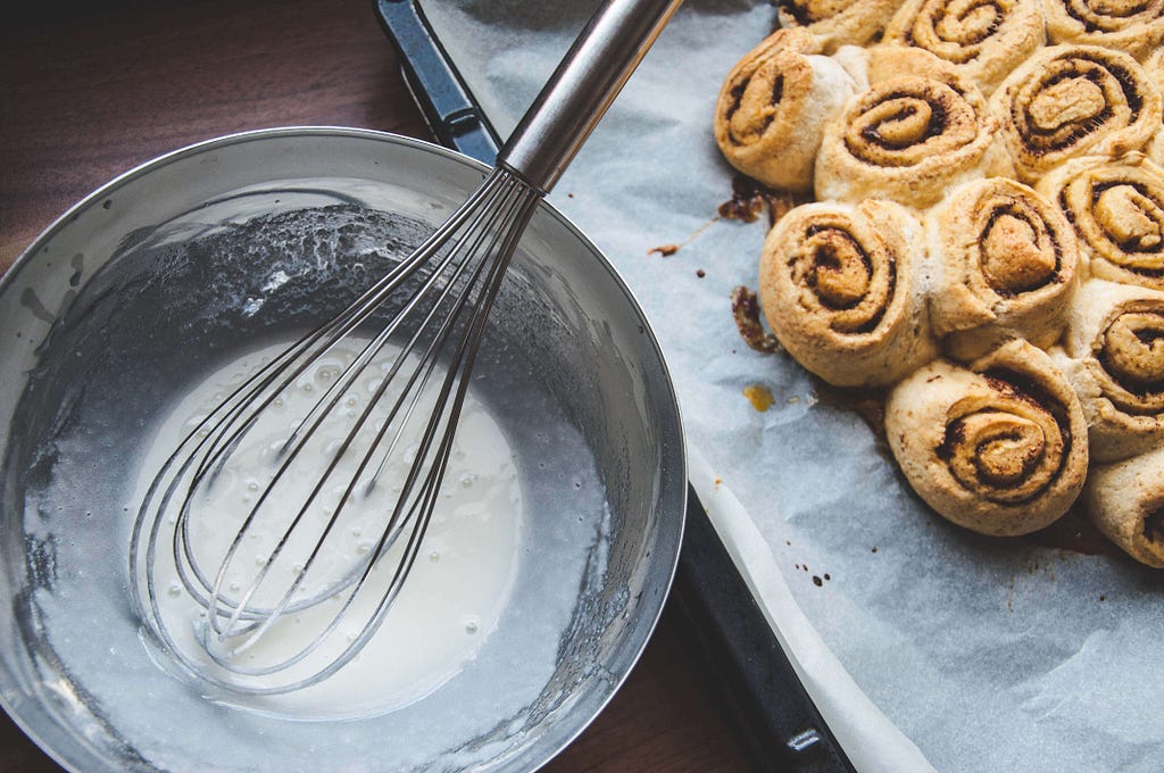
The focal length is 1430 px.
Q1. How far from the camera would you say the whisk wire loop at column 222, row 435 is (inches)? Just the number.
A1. 14.2

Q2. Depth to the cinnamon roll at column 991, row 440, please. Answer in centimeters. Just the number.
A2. 39.9

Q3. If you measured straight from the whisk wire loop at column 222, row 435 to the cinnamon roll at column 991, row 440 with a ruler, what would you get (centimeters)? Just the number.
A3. 20.9

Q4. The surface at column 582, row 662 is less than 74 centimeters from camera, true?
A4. Yes

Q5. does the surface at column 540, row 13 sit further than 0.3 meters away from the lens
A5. Yes

